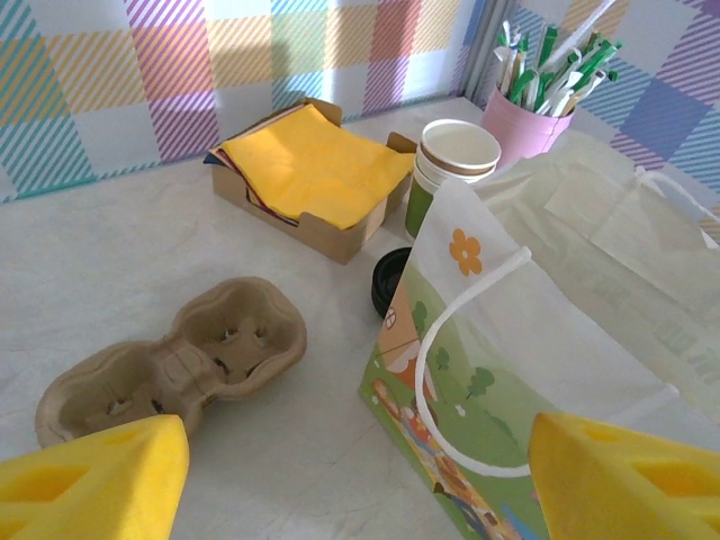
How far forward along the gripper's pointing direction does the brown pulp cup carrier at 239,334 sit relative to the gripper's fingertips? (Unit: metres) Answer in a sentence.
The along-axis distance from the fingertips to the brown pulp cup carrier at 239,334 works out to 0.294 m.
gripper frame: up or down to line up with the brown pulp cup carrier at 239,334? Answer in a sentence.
In the gripper frame, the vertical direction toward the brown pulp cup carrier at 239,334 is down.
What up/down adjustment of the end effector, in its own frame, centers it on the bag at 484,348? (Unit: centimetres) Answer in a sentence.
The up/down offset of the bag at 484,348 from the tool axis, in the gripper frame, is 6.8 cm down.
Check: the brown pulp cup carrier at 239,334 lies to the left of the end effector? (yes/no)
yes
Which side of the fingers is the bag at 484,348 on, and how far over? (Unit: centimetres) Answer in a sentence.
The side-to-side move that centers the gripper on the bag at 484,348 is 6.9 cm to the right.
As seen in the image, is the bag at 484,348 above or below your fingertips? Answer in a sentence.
The bag at 484,348 appears above the fingertips in the image.
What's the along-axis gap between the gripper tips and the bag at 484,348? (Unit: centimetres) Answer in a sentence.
Ignoring sideways offset, the bag at 484,348 is ahead of the fingertips along the tool axis by 12.6 cm.
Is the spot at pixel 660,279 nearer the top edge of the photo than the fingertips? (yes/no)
Yes.
